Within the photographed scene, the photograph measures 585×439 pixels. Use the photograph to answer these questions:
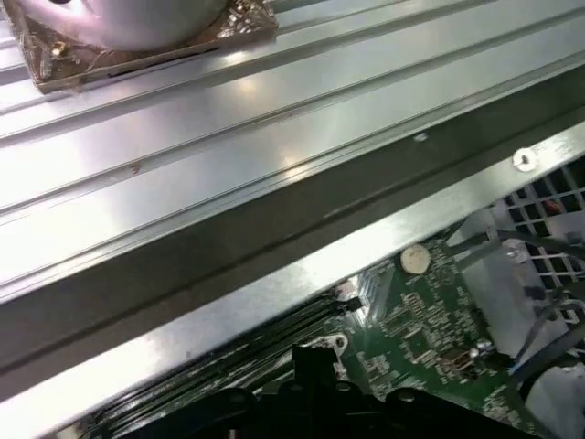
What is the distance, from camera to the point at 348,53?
26.2 centimetres

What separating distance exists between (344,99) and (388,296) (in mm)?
139

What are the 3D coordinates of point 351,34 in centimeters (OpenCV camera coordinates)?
(4.5, -14.0, 26.5)

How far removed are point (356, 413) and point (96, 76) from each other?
236mm

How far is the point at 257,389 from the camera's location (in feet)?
0.643

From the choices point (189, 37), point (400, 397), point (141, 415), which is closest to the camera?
point (400, 397)

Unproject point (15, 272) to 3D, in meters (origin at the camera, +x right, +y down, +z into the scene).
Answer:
(-0.146, 0.025, 0.190)

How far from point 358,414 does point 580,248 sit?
8.34 inches

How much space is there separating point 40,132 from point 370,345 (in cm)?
23.3

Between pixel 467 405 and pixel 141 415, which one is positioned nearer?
pixel 141 415

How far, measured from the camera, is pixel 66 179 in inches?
8.29

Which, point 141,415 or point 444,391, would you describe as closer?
point 141,415

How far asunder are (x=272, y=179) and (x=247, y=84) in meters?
0.071

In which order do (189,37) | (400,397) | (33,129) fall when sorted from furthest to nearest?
(189,37) → (33,129) → (400,397)

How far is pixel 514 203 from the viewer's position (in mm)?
257

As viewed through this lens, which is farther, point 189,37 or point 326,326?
point 189,37

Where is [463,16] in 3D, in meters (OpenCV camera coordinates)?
(0.137, -0.164, 0.283)

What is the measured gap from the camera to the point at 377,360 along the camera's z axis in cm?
21.7

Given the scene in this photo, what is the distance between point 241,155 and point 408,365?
0.167 metres

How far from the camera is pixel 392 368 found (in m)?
0.219

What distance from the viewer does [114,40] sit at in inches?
8.57

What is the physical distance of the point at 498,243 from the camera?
0.268 metres

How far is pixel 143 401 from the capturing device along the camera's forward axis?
18.4 centimetres
